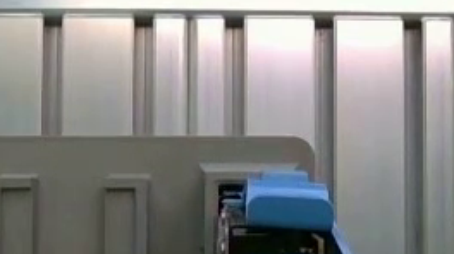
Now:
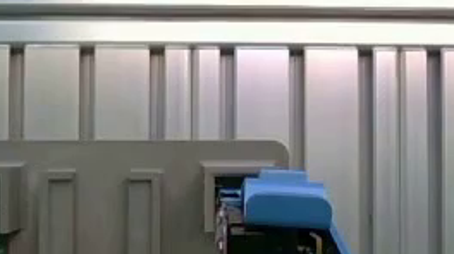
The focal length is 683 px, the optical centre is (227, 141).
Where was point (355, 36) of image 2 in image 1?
[398, 3]
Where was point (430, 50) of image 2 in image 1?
out of view
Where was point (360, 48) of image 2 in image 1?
[405, 19]
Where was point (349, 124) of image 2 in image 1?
[392, 116]
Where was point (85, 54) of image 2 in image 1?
[50, 25]
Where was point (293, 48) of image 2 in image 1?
[319, 19]
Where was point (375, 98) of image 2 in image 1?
[426, 83]
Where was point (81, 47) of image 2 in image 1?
[45, 16]
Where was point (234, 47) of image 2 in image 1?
[244, 16]
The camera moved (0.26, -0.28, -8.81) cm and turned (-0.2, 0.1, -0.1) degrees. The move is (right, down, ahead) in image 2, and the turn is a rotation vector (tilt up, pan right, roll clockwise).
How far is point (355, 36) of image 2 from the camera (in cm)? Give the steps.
Match in image 1: (398, 3)
Lens distortion: small
Corrected for the turn = (398, 3) rotated by (0.2, -0.1, 0.1) degrees = (397, 1)
Parallax in x = 397 - 355 = 42 px
Pixels from centre = 397 - 227 = 170 px
Depth = (focal length * move right - pixels from centre * move ahead) / parallax = (683 * 0.26 - 170 * (-8.81)) / 42 = (177.58 - (-1497.7)) / 42 = 1675.28 / 42 = 39.9 cm
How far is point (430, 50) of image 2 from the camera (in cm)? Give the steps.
Match in image 1: out of view, so can't triangulate
Estimated depth: about 39.6 cm
